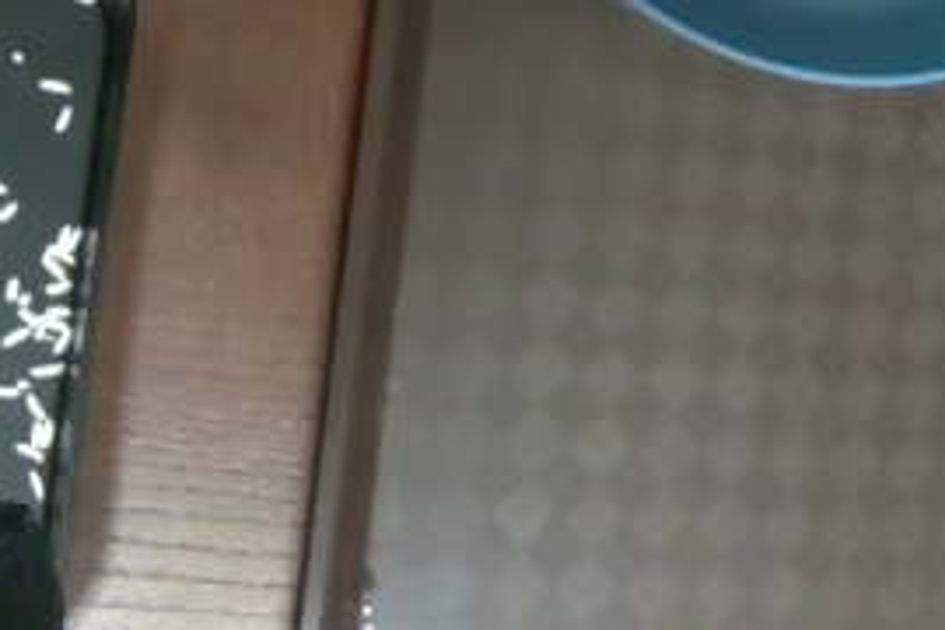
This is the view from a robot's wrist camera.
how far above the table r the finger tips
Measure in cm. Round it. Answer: 18
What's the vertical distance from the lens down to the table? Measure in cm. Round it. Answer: 28
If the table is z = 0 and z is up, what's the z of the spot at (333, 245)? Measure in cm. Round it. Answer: 0
